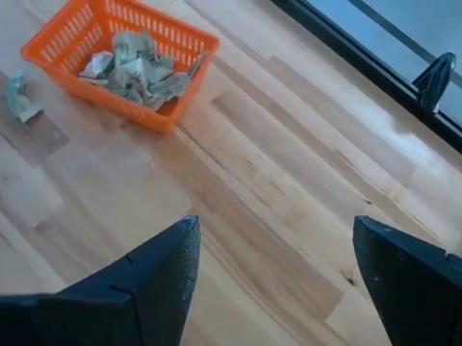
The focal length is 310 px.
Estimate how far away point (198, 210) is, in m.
0.310
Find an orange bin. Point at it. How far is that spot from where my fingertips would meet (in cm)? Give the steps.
Where the fingertips would meet: at (280, 227), depth ≈ 10.9 cm
Orange bin: at (76, 34), depth ≈ 32.1 cm
Forward = object depth - fingertip depth = 32.1 - 10.9 = 21.2 cm
Right of the fingertips ≈ -19.0 cm
Down from the fingertips ≈ -16.4 cm
Distance = √(forward² + right² + down²) = √(21.2² + (-19.0)² + (-16.4)²) = 32.9 cm
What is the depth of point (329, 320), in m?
0.293
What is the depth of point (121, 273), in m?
0.067
